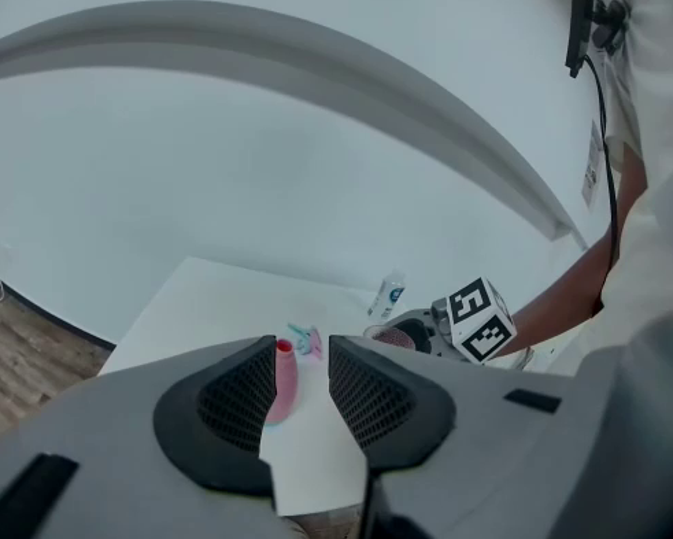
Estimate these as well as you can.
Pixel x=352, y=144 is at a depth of 583 mm.
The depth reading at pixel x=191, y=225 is 569 mm.
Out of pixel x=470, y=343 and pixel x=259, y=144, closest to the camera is pixel x=470, y=343.
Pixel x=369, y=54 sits 372 mm from the camera.
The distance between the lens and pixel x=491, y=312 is 224 mm.
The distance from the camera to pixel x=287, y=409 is 286 mm.
